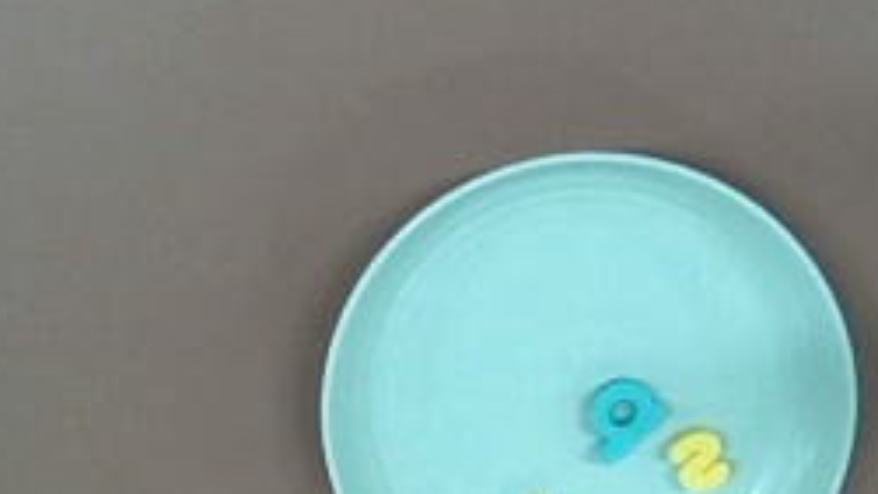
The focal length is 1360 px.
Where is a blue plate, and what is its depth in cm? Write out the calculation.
Position in the image: (564, 299)
Edge pixels: (323, 406), (855, 406)
Size in the image = 855 - 323 = 532 px
Actual size ≈ 19.7 cm
Depth = focal length · actual size / size in the image = 1360 · 19.7 / 532 = 50.4 cm
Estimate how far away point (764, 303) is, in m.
0.508
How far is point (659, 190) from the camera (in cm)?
49.2
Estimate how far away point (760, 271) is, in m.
0.503
